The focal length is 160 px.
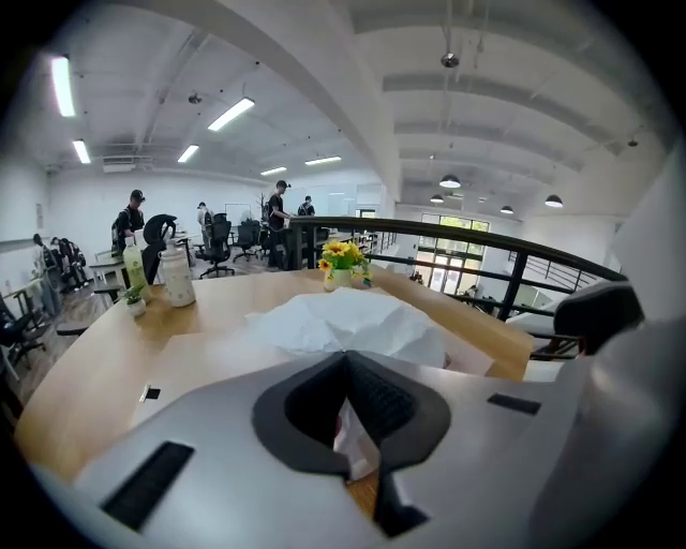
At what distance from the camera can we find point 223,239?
7.962 feet

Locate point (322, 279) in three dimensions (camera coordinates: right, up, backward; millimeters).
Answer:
(-89, -19, -656)

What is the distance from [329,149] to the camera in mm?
4264

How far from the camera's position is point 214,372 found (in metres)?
0.200

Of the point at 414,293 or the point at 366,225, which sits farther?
the point at 366,225

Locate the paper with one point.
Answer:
(348, 320)

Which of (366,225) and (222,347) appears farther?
(366,225)

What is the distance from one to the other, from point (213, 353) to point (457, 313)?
624 millimetres

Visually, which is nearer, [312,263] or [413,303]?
[413,303]

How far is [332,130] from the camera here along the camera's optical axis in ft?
11.371

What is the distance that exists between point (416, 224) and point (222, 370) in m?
0.988

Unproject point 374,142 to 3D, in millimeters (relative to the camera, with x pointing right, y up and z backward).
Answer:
(512, 2229, -2252)

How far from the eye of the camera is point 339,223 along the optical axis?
104.3cm

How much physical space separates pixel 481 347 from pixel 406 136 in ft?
16.802

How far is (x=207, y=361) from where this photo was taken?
216mm

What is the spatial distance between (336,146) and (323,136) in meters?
0.502

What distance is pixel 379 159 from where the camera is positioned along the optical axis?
2.733 m

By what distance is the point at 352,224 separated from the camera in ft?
3.311
